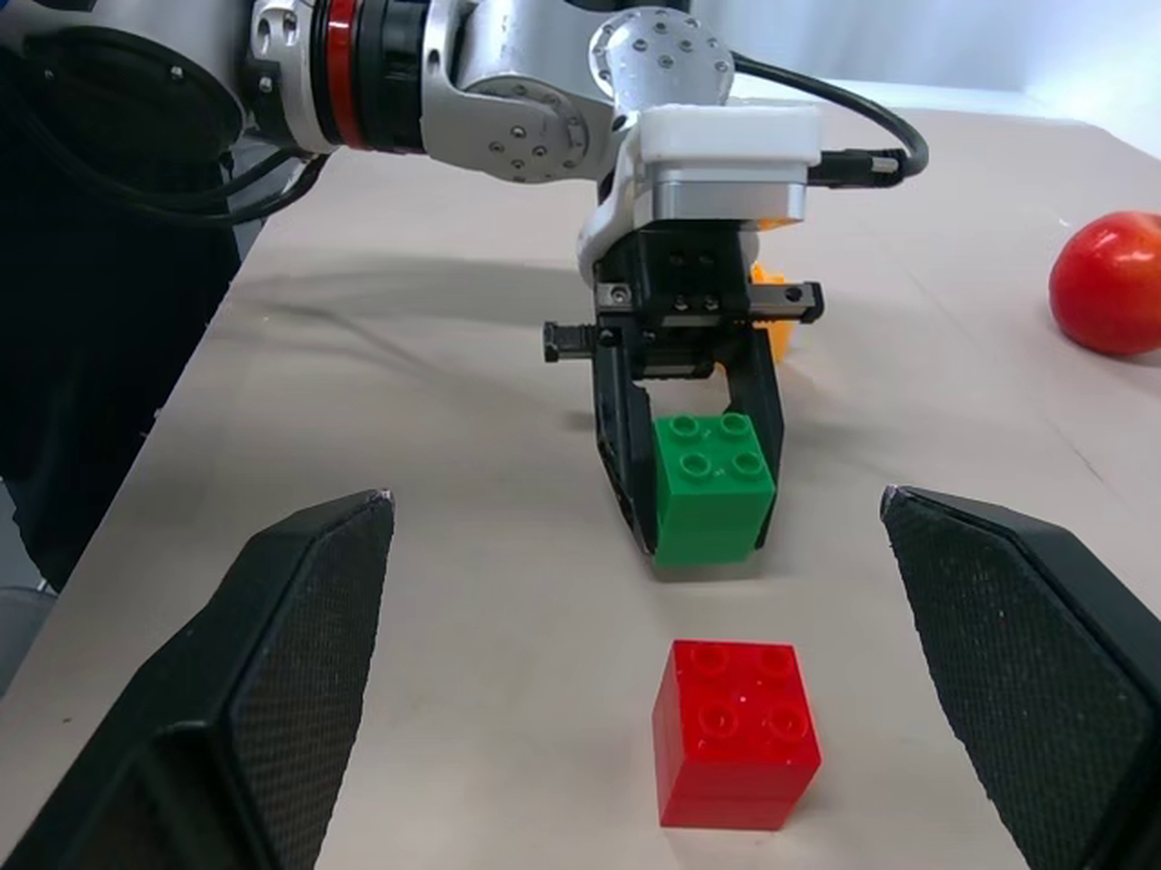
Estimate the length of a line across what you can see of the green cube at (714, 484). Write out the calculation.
Physical size ≈ 4.6 cm
Edge pixels: (714, 417), (716, 562)
Apparent size = √((716 - 714)² + (562 - 417)²) = 145 px
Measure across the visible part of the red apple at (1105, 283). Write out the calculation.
Physical size ≈ 6.9 cm
Edge pixels: (1105, 216), (1105, 352)
Apparent size = 352 - 216 = 136 px
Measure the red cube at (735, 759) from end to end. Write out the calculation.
Physical size ≈ 4.5 cm
Edge pixels: (733, 827), (741, 644)
Apparent size = √((741 - 733)² + (827 - 644)²) = 183 px
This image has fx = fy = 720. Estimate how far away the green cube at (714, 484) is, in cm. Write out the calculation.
Depth = focal length × physical size / apparent size = 720 × 4.6 / 145 = 22.8 cm
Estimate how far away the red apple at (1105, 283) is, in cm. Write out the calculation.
Depth = focal length × physical size / apparent size = 720 × 6.9 / 136 = 36.5 cm
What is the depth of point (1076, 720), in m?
0.064
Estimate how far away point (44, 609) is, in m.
0.210
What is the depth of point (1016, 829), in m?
0.072
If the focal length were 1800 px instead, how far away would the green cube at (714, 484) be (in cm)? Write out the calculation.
Depth = focal length × physical size / apparent size = 1800 × 4.6 / 145 = 57.1 cm
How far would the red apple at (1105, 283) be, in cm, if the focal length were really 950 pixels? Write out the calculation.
Depth = focal length × physical size / apparent size = 950 × 6.9 / 136 = 48.2 cm
